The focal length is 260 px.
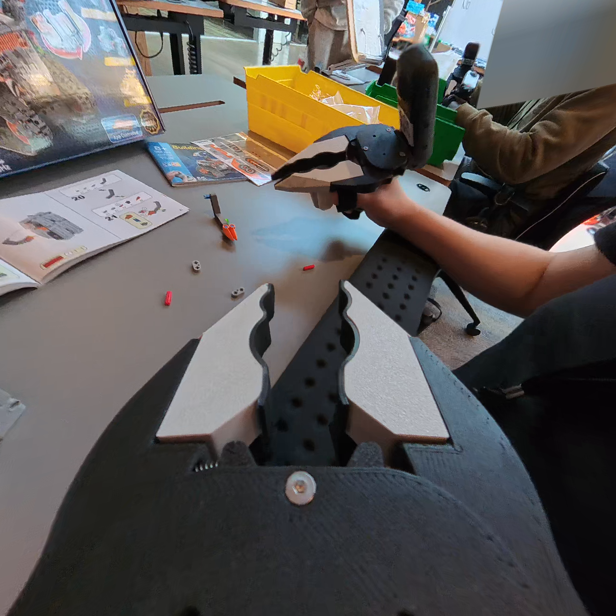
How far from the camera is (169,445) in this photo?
0.202 feet

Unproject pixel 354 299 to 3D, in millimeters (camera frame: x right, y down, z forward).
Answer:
(21, -4, 116)

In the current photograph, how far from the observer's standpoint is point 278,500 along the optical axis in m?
0.049

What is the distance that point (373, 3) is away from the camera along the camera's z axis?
108.3 centimetres

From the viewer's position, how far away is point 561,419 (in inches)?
8.59

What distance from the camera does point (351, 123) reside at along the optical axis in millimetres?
463

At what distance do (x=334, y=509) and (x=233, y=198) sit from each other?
423mm

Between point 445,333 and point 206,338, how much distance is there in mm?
1468

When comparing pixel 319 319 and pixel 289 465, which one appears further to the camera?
pixel 319 319

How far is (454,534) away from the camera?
1.73 inches

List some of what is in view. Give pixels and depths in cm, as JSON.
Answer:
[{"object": "black perforated seat", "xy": [393, 286], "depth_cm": 32.7}, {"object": "green bin", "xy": [446, 133], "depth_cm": 68.5}, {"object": "grey table", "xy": [100, 350], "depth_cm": 21.7}]

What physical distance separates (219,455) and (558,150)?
1.069 meters

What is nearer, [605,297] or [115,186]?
[605,297]

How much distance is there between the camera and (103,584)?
0.040 metres

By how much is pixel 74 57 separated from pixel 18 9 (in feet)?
0.158

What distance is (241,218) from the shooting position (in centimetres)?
37.2

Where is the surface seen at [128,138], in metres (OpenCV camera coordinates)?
(-0.261, -0.247, 0.376)

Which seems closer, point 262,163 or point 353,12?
point 262,163
